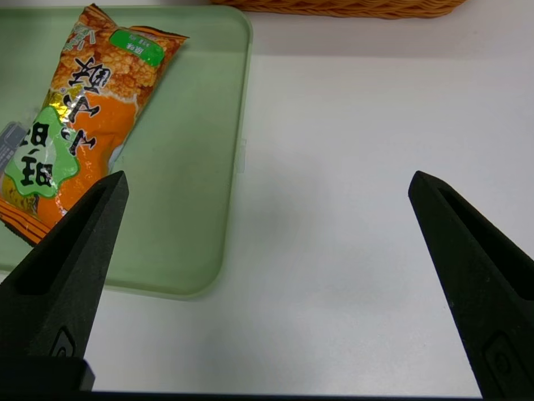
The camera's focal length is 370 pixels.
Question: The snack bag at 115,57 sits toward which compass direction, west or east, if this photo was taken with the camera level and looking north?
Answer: west

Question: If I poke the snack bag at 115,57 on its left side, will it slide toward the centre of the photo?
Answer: yes

